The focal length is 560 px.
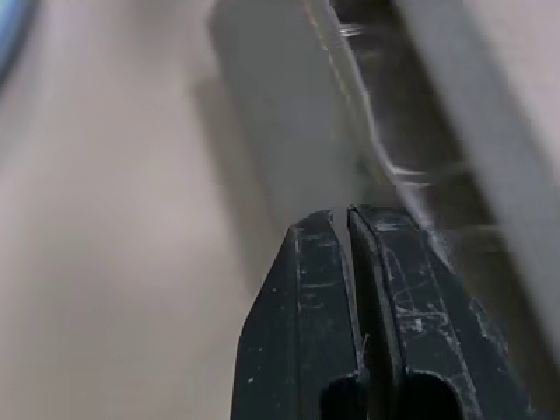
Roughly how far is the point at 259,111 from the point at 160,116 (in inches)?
2.13

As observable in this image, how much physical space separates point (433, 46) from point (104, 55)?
0.12m

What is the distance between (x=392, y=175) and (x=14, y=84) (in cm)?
14.9

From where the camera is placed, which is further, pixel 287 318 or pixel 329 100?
pixel 329 100

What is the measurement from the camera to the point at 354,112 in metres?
0.10

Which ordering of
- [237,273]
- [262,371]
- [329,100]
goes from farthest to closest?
[237,273]
[329,100]
[262,371]

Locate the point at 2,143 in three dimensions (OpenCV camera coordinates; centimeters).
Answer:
(-9.5, -2.3, 18.7)

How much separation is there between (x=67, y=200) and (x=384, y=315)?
138 mm

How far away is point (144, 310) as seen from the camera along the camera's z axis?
0.545ft

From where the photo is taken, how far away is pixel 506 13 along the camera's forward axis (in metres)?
0.16

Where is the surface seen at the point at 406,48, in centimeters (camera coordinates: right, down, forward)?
(3.1, -4.0, 13.4)

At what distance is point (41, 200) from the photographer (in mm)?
181

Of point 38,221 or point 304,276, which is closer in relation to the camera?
point 304,276

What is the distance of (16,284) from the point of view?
17.7cm

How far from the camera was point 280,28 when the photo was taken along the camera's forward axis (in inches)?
4.77

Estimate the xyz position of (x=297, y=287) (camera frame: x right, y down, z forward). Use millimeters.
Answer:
(2, 10, 73)

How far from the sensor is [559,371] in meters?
0.10

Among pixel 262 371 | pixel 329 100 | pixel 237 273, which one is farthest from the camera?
pixel 237 273

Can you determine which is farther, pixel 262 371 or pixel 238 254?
pixel 238 254

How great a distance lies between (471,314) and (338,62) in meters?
0.06

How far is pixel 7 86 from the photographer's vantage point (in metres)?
0.19

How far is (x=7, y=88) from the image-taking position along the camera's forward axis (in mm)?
191
